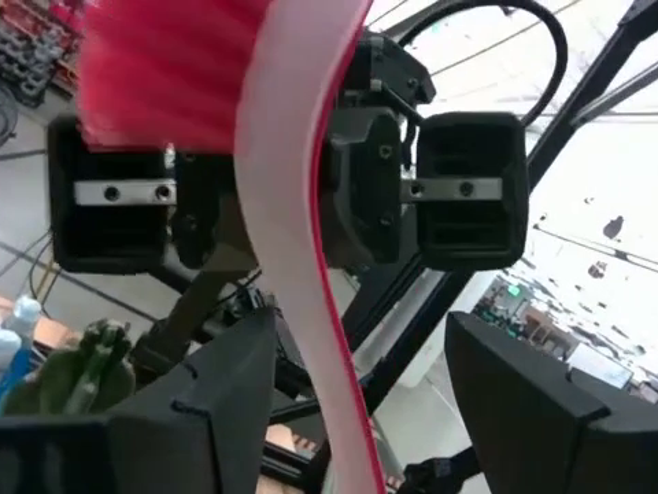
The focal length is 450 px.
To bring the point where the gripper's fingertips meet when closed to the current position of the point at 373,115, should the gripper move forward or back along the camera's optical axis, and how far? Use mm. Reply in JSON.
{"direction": "forward", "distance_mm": 45}

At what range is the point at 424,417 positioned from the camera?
3.971 m

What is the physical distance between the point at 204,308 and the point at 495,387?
589 millimetres

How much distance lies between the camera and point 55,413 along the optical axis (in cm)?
20.8

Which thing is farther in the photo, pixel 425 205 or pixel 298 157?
pixel 425 205

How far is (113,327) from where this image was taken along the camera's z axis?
0.215 metres

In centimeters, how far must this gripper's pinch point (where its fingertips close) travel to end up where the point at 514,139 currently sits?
11.3

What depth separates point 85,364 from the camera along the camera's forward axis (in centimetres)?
21.0

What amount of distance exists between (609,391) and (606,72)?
0.825 meters

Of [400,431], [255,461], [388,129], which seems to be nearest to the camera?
[255,461]

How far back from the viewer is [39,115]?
461.8cm

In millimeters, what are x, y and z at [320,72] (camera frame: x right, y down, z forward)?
(-2, -35, 89)

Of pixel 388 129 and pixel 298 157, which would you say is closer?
pixel 298 157

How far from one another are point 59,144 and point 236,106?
11.1 centimetres

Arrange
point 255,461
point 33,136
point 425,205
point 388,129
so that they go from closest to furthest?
point 255,461, point 388,129, point 425,205, point 33,136

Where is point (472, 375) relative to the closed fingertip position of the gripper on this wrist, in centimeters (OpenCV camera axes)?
(2.0, 0.6, -2.0)

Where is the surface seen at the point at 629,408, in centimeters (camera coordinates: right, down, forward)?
(4.3, 2.3, 6.2)

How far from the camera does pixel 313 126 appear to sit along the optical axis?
9.3 centimetres

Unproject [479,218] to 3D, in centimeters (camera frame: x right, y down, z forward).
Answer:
(6.2, -1.2, 18.3)

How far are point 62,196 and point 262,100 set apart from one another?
117mm

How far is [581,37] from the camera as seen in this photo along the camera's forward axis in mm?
2618

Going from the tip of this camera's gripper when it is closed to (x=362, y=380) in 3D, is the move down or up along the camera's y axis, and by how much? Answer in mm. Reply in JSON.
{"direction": "down", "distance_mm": 217}

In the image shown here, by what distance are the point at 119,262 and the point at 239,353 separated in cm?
11.8

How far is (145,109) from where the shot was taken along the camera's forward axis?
0.288 ft

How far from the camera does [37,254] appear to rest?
8.395ft

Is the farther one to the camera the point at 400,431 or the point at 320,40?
the point at 400,431

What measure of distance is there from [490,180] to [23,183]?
3.895 meters
